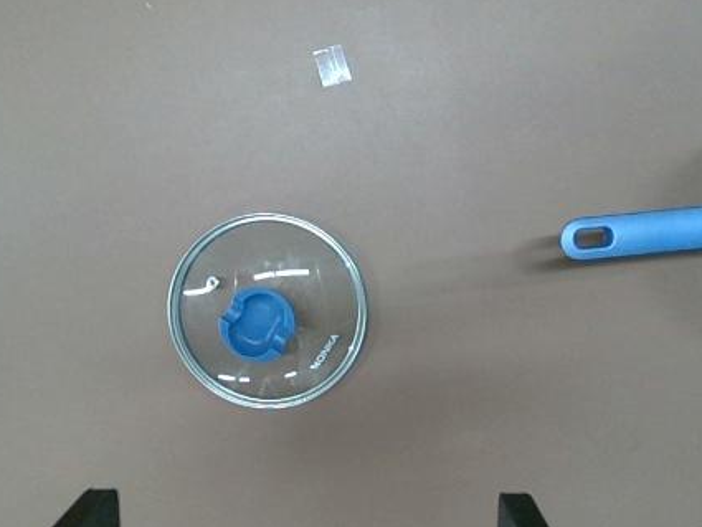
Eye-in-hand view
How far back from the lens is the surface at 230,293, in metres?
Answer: 0.557
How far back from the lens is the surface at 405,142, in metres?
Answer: 0.538
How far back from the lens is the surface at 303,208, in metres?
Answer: 0.547
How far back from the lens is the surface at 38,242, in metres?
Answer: 0.556
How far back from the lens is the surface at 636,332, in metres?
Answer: 0.552
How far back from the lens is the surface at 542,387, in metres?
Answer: 0.560
